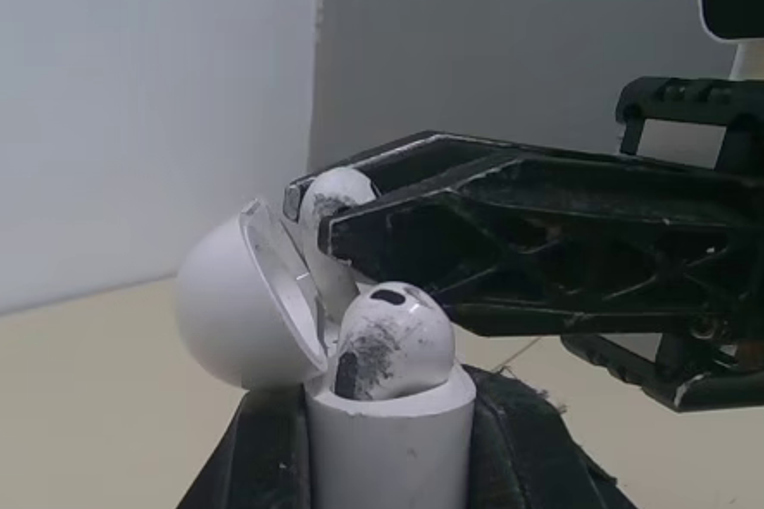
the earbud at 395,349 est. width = 1.4 centimeters
